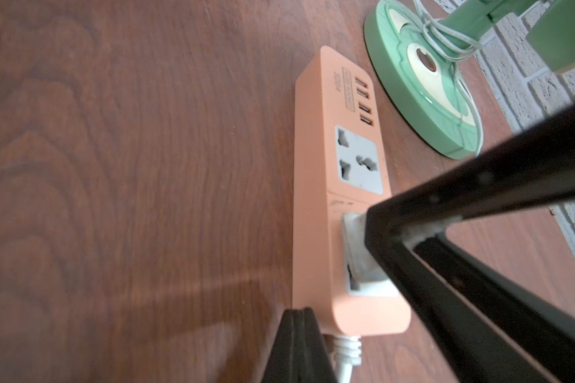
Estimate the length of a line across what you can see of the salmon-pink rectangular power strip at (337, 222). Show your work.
True size ≈ 14.0 cm
Opposite edges: (311, 61), (356, 335)
Size in pixels = √((356 − 311)² + (335 − 61)²) = 278 px
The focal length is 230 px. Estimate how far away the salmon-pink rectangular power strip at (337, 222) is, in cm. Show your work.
Distance = focal length × true size ÷ size in pixels = 230 × 14.0 ÷ 278 = 11.6 cm
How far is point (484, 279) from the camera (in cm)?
6.3
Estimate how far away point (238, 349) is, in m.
0.092
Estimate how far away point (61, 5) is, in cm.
9.8
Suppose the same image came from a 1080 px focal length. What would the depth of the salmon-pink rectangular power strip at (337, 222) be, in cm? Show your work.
Distance = focal length × true size ÷ size in pixels = 1080 × 14.0 ÷ 278 = 54.4 cm
